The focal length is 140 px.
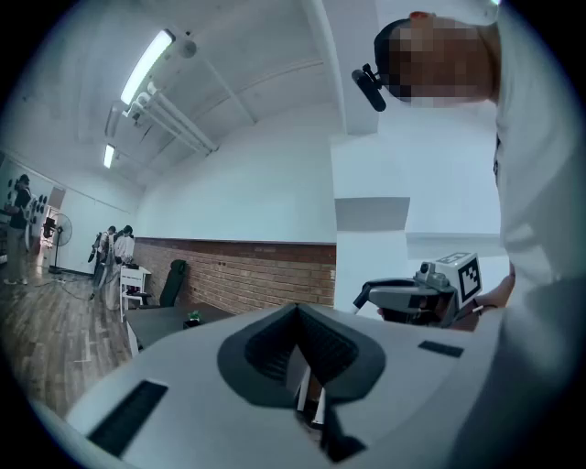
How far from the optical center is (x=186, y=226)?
1.478 m

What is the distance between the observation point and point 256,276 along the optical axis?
114.2 centimetres

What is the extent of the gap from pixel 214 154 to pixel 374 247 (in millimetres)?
2272

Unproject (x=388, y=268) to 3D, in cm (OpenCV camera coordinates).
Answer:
(52.8, 19.0, 67.1)

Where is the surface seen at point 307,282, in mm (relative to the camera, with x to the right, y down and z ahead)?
(100, 356, 994)

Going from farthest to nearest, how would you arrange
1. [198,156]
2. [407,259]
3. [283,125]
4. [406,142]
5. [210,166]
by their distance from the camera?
1. [198,156]
2. [210,166]
3. [283,125]
4. [406,142]
5. [407,259]

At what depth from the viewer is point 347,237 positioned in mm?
792

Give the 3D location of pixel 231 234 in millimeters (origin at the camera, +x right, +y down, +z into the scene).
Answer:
(-558, -7, 1172)

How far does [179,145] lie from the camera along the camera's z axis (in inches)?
73.31

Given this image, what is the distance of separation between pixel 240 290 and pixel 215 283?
1.128ft

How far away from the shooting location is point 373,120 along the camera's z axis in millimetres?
655

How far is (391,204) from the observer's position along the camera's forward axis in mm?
637

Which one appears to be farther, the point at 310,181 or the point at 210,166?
the point at 210,166

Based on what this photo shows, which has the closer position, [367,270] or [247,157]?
[367,270]

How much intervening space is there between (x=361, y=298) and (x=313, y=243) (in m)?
0.740

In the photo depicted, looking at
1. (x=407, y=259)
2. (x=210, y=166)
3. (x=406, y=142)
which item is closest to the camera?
(x=407, y=259)

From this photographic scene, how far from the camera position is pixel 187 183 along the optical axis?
5.817 ft

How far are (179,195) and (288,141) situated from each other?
184.7cm

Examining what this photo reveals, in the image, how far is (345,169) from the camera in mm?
738

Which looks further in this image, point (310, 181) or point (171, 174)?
point (171, 174)

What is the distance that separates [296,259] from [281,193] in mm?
543

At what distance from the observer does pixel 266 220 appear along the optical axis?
107.8 cm

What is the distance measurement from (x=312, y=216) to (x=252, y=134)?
1450mm
